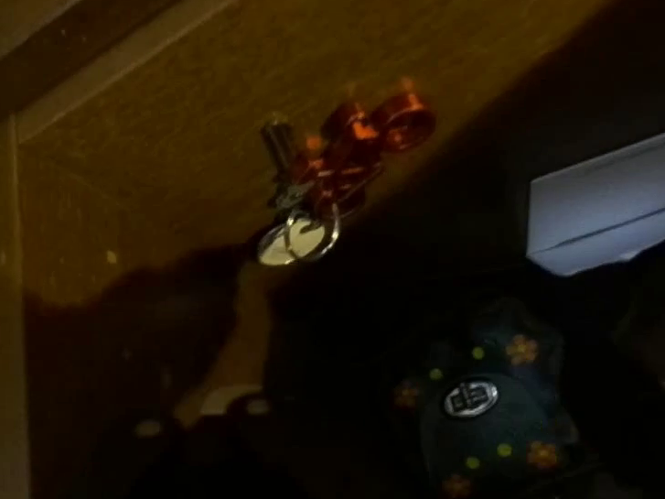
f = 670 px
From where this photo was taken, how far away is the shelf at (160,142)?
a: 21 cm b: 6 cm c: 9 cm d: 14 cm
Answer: a
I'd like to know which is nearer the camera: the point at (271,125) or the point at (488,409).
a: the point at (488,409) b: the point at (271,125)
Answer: b
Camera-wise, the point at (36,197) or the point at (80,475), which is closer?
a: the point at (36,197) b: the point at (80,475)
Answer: b
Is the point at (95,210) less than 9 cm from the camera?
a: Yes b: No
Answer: b
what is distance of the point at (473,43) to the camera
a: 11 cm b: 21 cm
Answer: b
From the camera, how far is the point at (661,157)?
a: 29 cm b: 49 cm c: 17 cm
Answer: a
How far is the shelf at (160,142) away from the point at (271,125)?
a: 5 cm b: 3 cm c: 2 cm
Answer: b
